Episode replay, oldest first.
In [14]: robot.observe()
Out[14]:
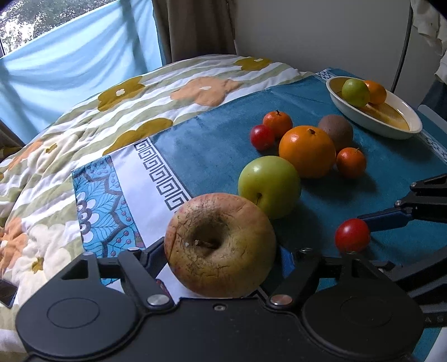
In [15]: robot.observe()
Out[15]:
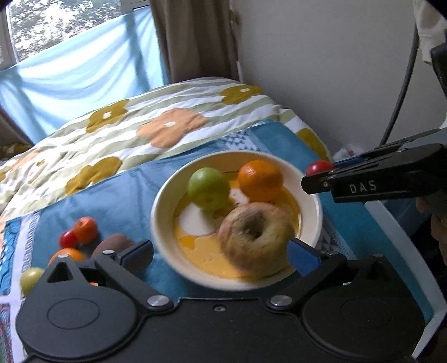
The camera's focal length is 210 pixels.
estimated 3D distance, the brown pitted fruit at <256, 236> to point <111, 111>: 45.1 inches
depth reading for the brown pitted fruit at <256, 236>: 7.0 inches
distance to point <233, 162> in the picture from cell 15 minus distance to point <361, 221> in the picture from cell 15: 3.1 inches
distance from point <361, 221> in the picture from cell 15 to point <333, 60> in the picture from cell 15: 29.0 inches
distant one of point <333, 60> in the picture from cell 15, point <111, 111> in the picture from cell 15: point <111, 111> in the picture from cell 15
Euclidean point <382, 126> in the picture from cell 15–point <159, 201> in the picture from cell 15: 30.2 inches
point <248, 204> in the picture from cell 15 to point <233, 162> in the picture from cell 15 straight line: 5.0 inches
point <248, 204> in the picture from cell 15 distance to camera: 7.7 inches
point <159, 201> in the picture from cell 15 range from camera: 10.0 inches
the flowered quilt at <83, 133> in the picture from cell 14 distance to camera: 28.3 inches
